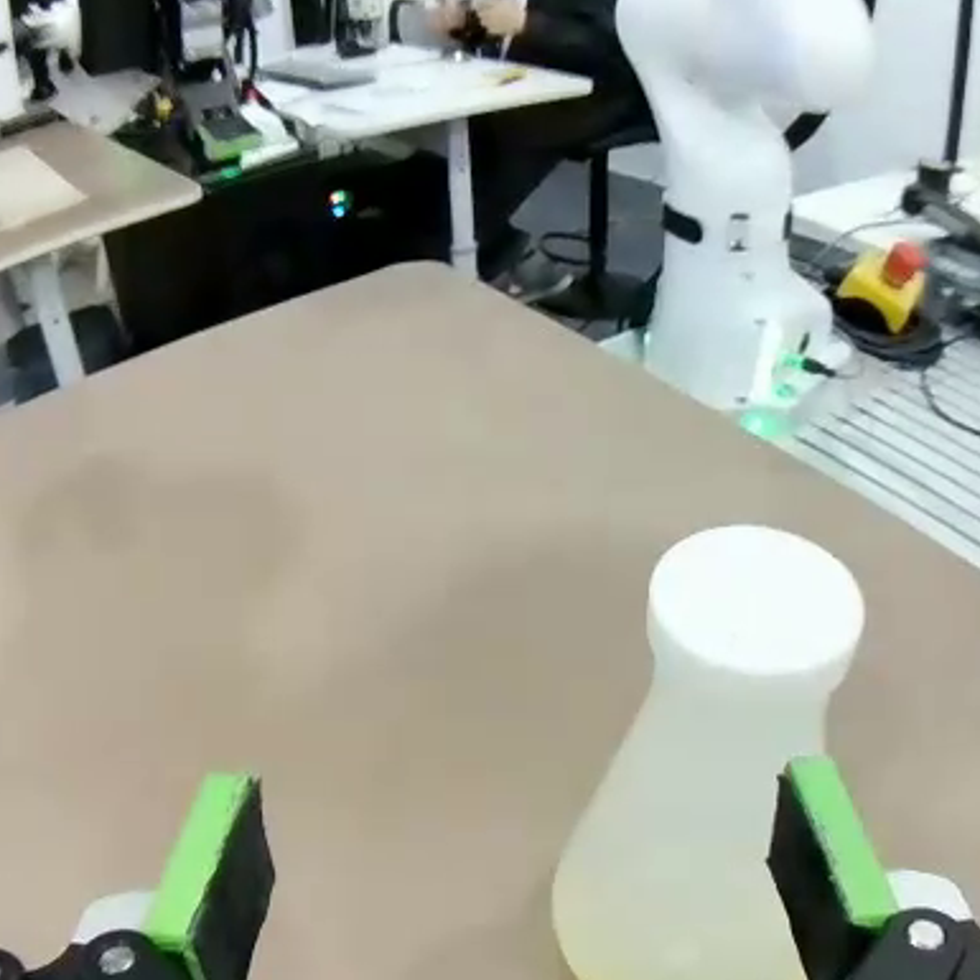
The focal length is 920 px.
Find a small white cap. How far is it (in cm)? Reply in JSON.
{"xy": [749, 599], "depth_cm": 21.2}
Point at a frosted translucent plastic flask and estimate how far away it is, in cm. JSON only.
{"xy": [670, 925], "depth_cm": 25.2}
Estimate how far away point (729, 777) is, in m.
0.216
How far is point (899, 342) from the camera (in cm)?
91.4
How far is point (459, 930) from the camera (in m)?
0.324
